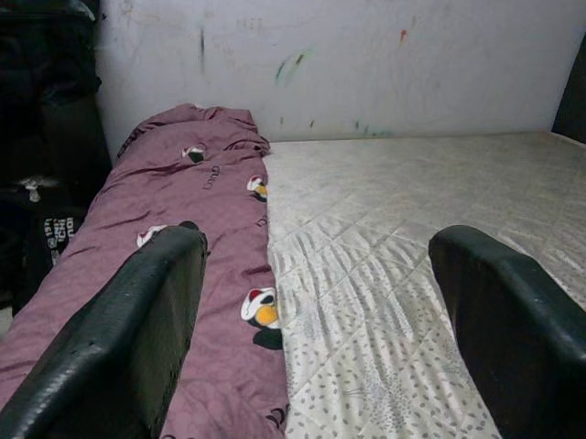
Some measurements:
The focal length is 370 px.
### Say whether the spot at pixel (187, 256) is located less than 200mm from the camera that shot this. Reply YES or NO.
YES

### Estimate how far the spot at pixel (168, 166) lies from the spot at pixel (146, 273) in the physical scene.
Roughly 1099mm

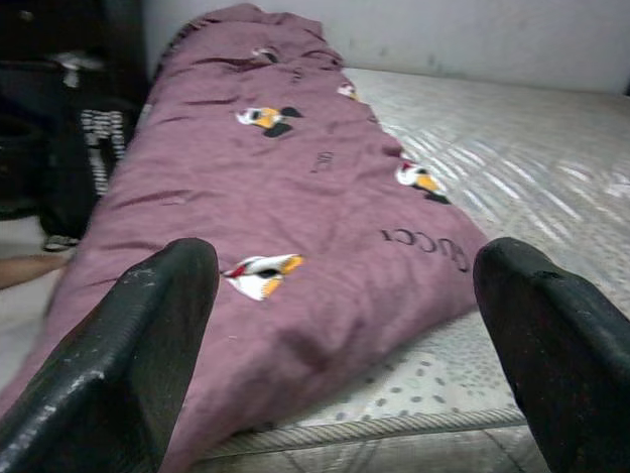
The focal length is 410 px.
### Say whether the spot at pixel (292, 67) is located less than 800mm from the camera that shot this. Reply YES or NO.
NO

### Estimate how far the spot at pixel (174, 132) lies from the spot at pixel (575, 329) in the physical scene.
Roughly 703mm

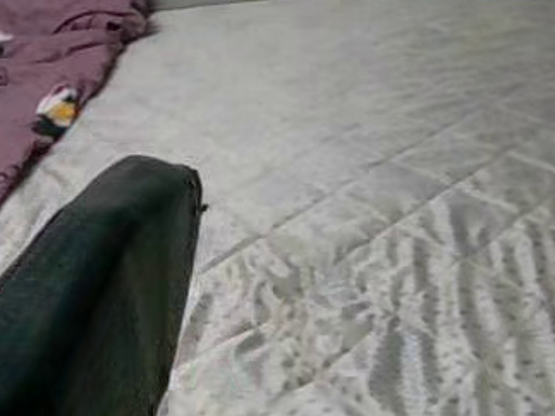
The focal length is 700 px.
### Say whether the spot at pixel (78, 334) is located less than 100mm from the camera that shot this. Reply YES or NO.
YES

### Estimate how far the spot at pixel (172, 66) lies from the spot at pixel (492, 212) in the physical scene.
Roughly 664mm

